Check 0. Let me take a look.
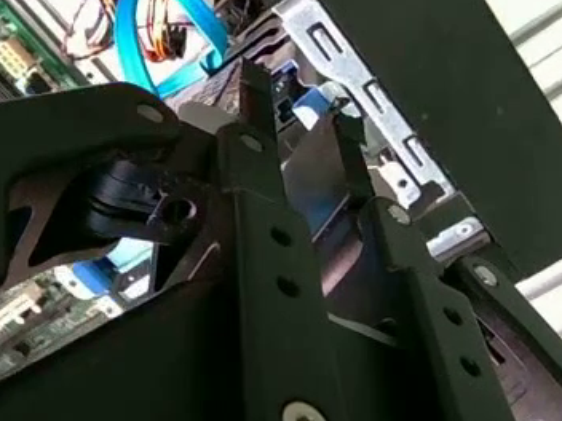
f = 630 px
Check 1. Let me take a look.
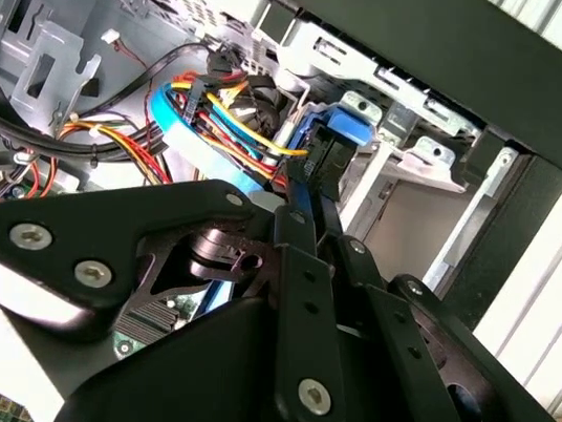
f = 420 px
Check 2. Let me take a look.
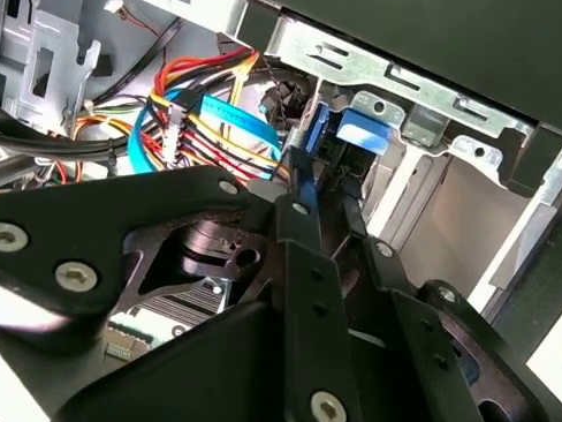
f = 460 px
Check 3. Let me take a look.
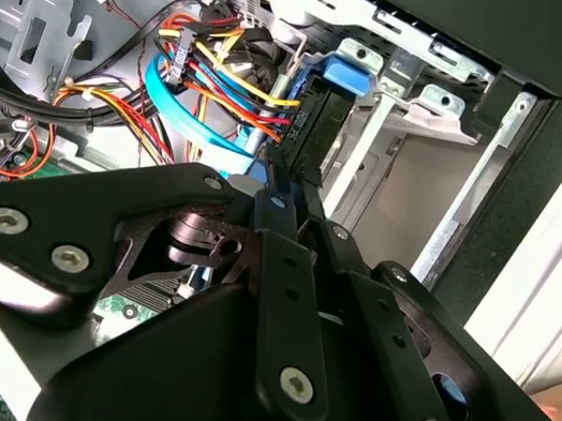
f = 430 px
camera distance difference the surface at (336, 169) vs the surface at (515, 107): 2.5cm
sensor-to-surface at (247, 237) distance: 10.9cm
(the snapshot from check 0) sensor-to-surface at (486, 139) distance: 19.2cm
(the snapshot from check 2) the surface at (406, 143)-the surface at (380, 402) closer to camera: the surface at (380, 402)
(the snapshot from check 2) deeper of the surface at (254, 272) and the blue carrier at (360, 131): the blue carrier at (360, 131)
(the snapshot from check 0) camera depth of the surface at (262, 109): 13.7cm
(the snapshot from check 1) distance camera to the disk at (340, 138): 17.2cm
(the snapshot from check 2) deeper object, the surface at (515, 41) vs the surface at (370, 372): the surface at (515, 41)
